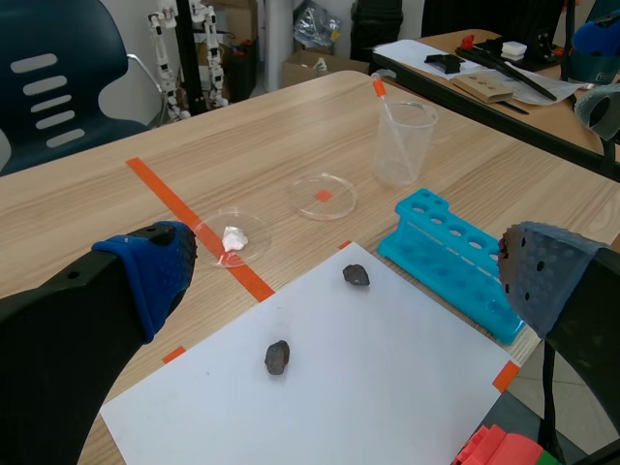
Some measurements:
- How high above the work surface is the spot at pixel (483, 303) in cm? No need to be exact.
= 2
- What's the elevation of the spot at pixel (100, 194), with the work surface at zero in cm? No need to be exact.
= 0
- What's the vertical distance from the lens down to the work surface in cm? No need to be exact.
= 31
